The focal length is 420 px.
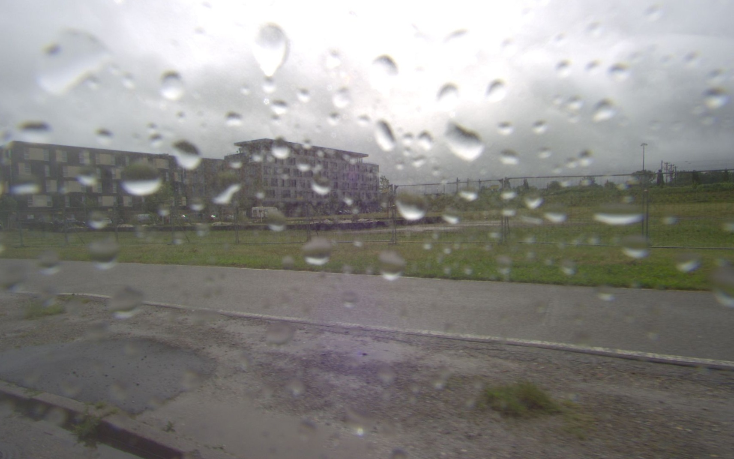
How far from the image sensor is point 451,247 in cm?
1184

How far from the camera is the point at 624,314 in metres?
5.10

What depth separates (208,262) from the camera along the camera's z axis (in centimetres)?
1076

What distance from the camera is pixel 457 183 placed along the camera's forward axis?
1330 centimetres

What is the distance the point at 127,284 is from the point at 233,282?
2.16 m

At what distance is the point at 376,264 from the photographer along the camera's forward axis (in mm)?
9403

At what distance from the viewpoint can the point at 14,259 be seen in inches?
524

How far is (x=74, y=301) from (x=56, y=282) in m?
2.69

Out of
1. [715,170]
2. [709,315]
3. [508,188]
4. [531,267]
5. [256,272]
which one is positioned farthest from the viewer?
[508,188]

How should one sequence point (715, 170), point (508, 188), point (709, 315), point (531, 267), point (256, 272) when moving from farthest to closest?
point (508, 188), point (715, 170), point (256, 272), point (531, 267), point (709, 315)

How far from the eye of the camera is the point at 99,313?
622cm

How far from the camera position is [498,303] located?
5.83 m

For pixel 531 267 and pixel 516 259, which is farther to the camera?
pixel 516 259

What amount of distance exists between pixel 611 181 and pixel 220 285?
10.4 metres

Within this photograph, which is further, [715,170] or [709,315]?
[715,170]

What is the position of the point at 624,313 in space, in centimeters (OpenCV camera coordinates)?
(310, 97, 519)

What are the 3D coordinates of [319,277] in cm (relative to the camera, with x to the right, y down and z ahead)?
(-92, 90, 815)

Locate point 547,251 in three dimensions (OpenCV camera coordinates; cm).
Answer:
(441, 51, 1048)

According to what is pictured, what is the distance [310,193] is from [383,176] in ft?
116

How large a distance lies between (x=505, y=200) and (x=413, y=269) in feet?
19.0

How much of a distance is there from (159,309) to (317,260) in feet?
13.3

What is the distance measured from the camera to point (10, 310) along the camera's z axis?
6.72 metres

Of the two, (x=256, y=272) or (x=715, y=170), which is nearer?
(x=256, y=272)
